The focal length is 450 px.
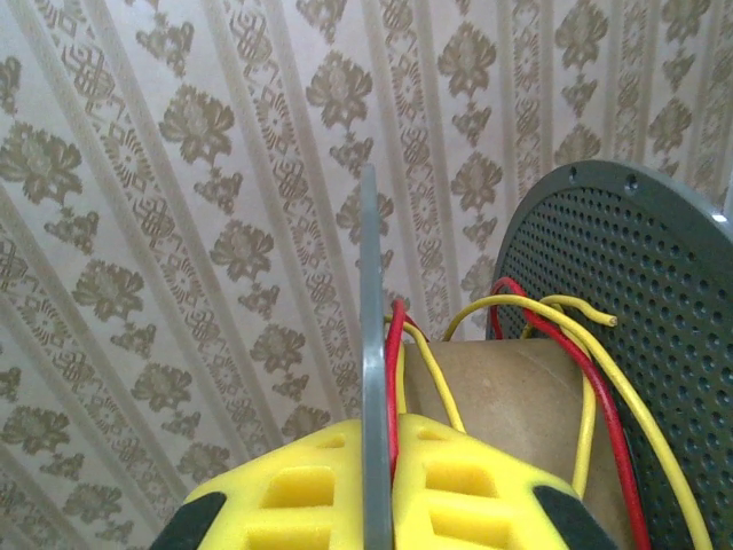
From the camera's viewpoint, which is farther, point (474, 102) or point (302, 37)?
point (474, 102)

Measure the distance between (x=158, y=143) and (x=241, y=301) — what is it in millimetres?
187

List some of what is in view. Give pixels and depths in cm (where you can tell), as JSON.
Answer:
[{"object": "cardboard core", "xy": [504, 389], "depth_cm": 12.2}, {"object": "perforated flange", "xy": [619, 287], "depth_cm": 11.6}, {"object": "red cable", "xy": [392, 367]}]

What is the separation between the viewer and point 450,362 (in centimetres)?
13.1

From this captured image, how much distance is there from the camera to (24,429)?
49.6 centimetres

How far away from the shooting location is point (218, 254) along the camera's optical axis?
1.570 ft

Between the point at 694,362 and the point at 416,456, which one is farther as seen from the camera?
the point at 694,362

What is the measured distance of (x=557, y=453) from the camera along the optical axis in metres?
0.108

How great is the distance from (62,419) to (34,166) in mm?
290

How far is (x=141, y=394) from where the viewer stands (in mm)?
522

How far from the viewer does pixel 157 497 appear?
591mm

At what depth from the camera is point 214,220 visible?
462 millimetres

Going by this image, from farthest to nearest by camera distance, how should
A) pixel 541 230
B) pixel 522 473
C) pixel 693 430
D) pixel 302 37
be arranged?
pixel 302 37 → pixel 541 230 → pixel 693 430 → pixel 522 473

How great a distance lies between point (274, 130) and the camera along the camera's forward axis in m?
0.441

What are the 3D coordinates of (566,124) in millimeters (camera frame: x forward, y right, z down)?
(534, 236, -182)

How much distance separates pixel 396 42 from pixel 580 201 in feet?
1.233

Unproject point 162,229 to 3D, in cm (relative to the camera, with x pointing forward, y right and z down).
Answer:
(45.1, -21.1, -4.7)

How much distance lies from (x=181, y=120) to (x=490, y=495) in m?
0.436
